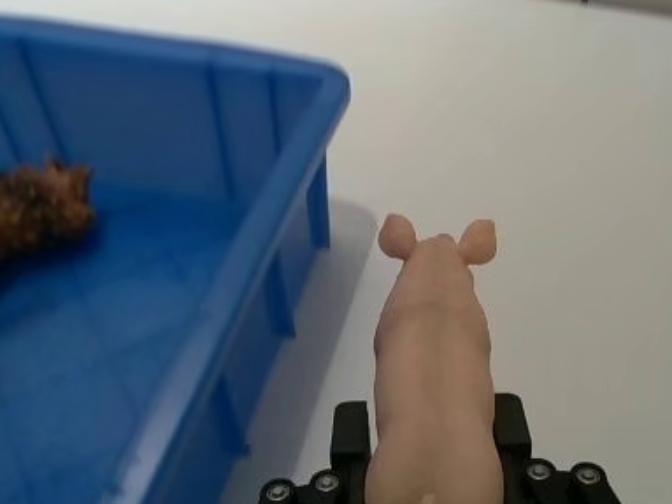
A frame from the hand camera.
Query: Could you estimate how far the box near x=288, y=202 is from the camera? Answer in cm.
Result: It's about 20.0 cm away.
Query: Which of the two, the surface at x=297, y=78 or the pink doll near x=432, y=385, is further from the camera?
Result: The surface at x=297, y=78.
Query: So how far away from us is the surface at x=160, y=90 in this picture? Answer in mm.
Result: About 265 mm from the camera.
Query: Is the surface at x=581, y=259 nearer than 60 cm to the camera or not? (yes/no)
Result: Yes.
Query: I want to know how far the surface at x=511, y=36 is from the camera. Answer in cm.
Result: It's about 40.1 cm away.
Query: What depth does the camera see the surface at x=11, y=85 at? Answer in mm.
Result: Depth: 282 mm.
